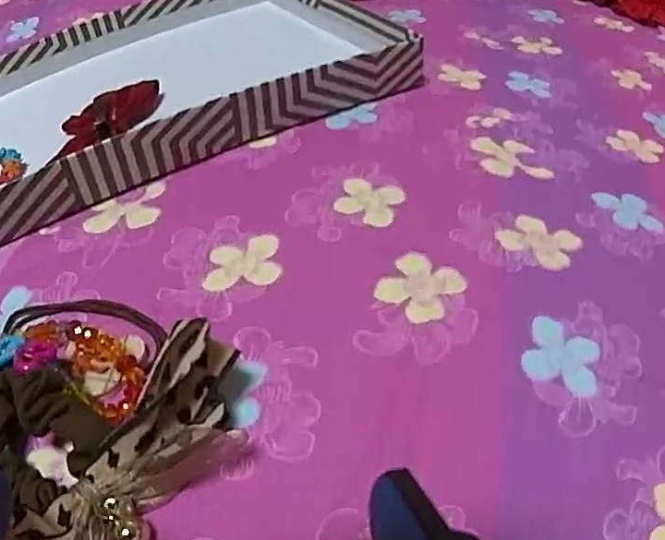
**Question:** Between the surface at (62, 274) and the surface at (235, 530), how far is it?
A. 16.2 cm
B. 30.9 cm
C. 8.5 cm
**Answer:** A.

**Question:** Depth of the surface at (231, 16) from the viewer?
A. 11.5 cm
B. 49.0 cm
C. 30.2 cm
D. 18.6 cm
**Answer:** B.

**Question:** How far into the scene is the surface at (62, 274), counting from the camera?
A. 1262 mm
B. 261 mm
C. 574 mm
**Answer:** B.

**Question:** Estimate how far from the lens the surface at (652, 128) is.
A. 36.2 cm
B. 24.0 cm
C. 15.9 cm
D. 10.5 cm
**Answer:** A.

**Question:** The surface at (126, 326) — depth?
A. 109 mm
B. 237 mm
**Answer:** B.

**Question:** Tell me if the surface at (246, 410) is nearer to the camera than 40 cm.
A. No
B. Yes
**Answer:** B.

